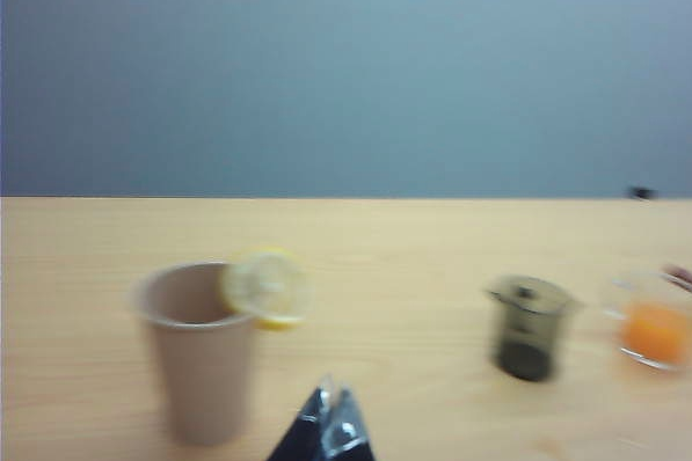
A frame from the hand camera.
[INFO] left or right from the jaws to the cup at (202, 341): left
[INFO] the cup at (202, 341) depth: 28.6 centimetres
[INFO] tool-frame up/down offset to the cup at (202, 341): down 12.6 centimetres
